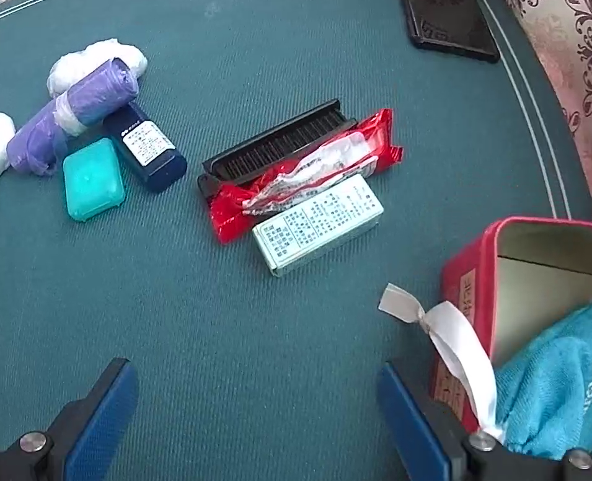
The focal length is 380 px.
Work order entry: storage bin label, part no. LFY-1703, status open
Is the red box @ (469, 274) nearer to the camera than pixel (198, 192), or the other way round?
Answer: the red box @ (469, 274)
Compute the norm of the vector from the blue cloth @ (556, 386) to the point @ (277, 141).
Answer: 19.3 cm
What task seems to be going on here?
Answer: Packing small items into a box
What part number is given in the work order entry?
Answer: LFY-1703
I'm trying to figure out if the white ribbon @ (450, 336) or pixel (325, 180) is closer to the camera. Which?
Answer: the white ribbon @ (450, 336)
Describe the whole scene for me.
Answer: Several small items lie on a dark green ribbed surface, including a purple roll, a teal case, a dark blue container, a shiny red packet, a black slotted object and a small white box. At the right is an open red box with a white ribbon and a blue cloth inside. Two gripper fingers with blue pads reach in from the bottom edge.
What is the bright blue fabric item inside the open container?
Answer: A cloth or towel
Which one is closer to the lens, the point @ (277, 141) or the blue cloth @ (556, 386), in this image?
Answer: the blue cloth
